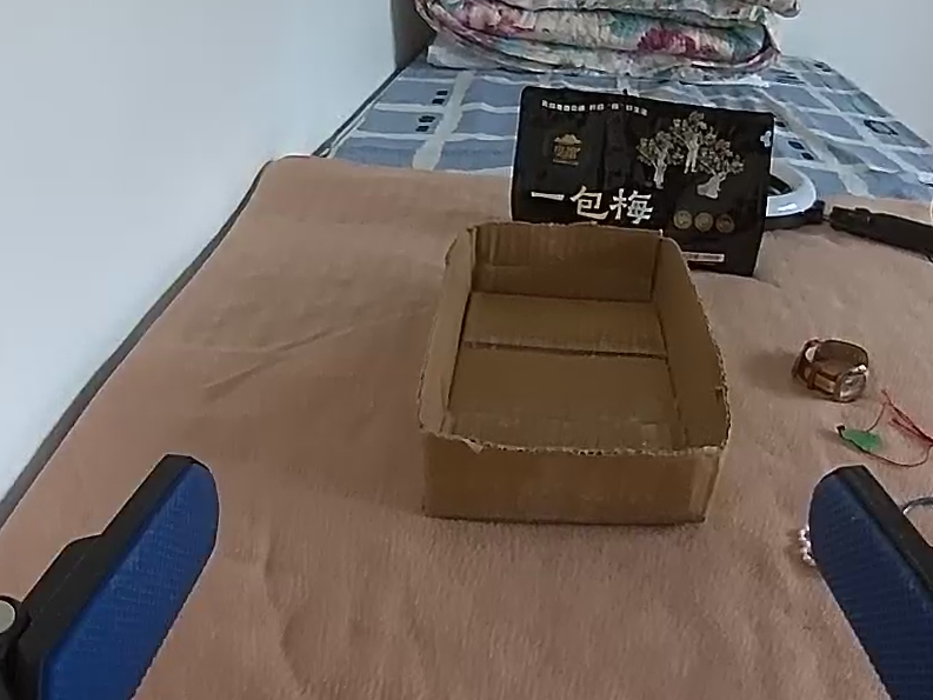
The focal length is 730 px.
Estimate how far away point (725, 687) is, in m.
0.295
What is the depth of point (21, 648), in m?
0.063
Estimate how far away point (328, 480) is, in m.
0.413
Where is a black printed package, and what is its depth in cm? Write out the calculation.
Position in the image: (642, 193)
Opposite edges: (512, 158), (767, 196)
Apparent size = sqrt((767 - 512)**2 + (196 - 158)**2) = 258 px
Real size ~ 23.8 cm
Depth = focal length * real size / apparent size = 730 * 23.8 / 258 = 67.3 cm
